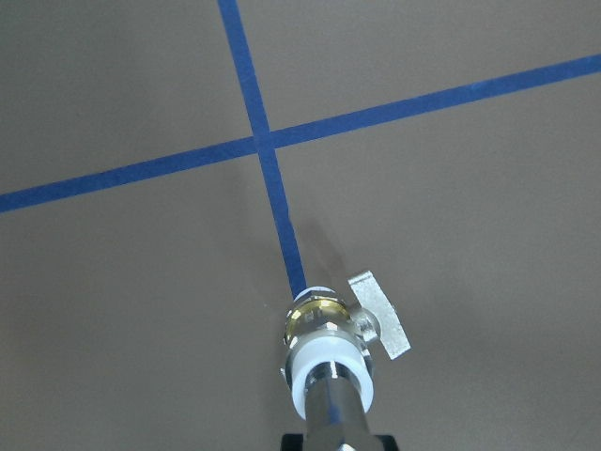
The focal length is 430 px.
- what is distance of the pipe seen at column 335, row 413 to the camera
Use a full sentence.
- The estimated depth of the pipe seen at column 335, row 413 from the camera is 0.144 m.
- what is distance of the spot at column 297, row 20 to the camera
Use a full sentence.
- The estimated depth of the spot at column 297, row 20 from the camera is 0.241 m.
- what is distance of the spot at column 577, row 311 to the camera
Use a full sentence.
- The estimated depth of the spot at column 577, row 311 from the camera is 0.275 m.
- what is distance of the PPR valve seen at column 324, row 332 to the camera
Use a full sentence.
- The estimated depth of the PPR valve seen at column 324, row 332 from the camera is 0.184 m.
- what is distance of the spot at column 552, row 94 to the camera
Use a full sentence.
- The estimated depth of the spot at column 552, row 94 from the camera is 0.251 m.
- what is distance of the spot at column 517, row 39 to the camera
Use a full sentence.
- The estimated depth of the spot at column 517, row 39 from the camera is 0.246 m.
